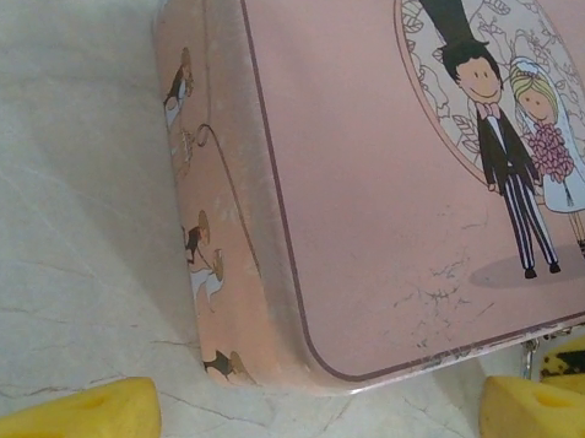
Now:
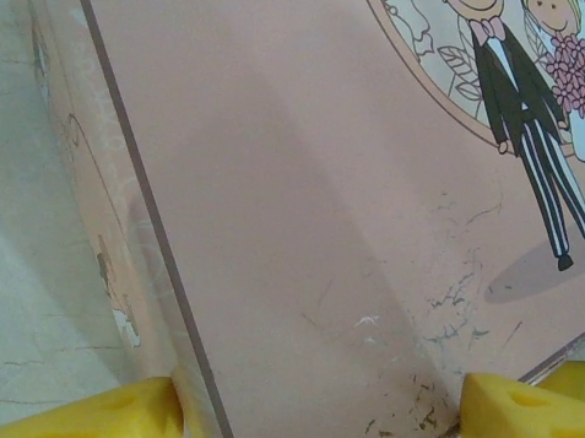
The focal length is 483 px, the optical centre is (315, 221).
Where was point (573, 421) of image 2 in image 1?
on the gripper
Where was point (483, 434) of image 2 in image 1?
on the gripper
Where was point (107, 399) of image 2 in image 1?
on the gripper
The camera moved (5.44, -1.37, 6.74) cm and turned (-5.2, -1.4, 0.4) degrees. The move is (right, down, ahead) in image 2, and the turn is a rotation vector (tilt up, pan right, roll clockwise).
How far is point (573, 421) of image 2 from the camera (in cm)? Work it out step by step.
Same point in image 1: it moves with the camera, so can't triangulate
Depth by eye ≈ 7.1 cm
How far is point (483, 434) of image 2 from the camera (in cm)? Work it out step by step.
Same point in image 1: it moves with the camera, so can't triangulate
Depth by eye ≈ 8.2 cm
